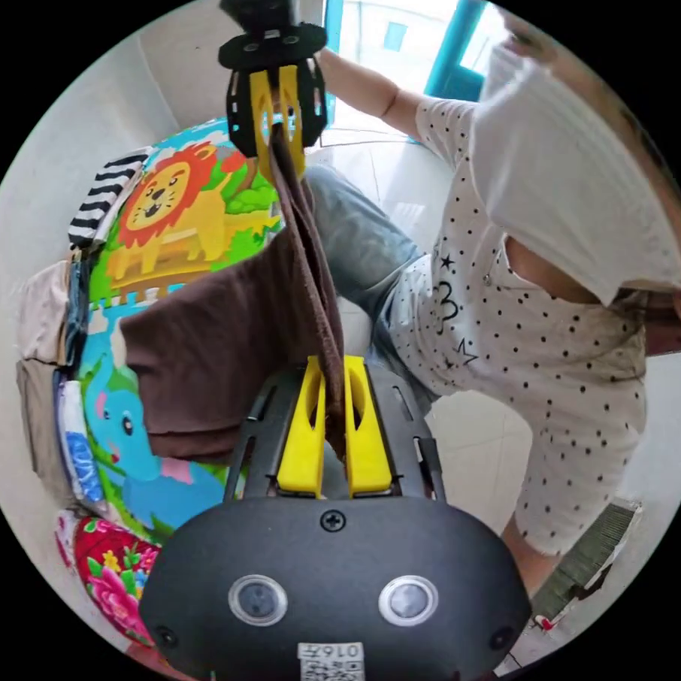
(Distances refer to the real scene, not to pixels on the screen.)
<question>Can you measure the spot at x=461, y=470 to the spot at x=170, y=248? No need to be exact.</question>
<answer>206 cm.</answer>
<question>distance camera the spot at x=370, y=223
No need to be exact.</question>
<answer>61 cm.</answer>
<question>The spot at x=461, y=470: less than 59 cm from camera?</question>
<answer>Nope.</answer>
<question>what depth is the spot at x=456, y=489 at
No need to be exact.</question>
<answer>125 cm.</answer>
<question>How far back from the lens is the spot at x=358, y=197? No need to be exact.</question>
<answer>58 cm.</answer>
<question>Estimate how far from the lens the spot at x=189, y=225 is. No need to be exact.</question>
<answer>47 cm.</answer>
